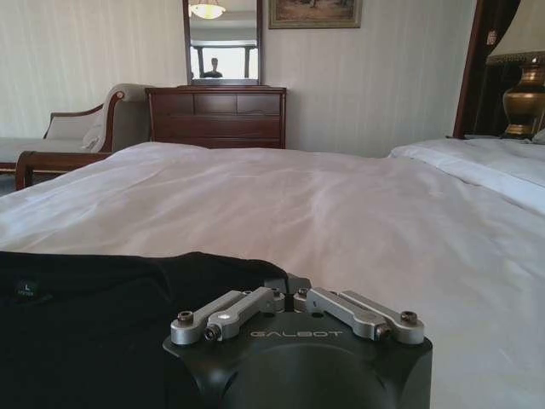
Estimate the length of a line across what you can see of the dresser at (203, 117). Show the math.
Real size: about 108.8 cm
Edges: (151, 117), (284, 117)
Size in the image = 284 - 151 = 133 px
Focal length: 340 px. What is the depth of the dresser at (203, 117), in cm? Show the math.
Depth = focal length * real size / size in the image = 340 * 108.8 / 133 = 278.1 cm
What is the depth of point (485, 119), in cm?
282.6
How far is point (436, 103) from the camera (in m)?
2.974
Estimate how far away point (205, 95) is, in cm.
264.1
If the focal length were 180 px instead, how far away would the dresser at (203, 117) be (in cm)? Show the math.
Depth = focal length * real size / size in the image = 180 * 108.8 / 133 = 147.2 cm
